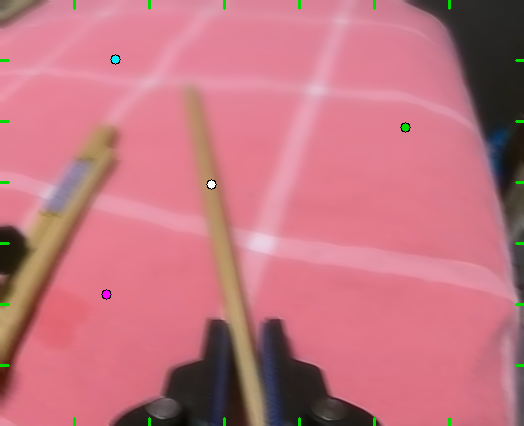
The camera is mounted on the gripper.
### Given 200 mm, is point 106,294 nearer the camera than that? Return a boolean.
true

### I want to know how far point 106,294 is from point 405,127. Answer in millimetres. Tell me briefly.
Just about 159 mm.

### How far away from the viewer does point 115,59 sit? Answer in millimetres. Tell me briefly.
It's 261 mm away.

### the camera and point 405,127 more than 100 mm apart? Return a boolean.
true

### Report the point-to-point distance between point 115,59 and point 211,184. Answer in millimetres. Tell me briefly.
I'd say 160 mm.

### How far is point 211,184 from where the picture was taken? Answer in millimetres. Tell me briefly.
Close to 167 mm.

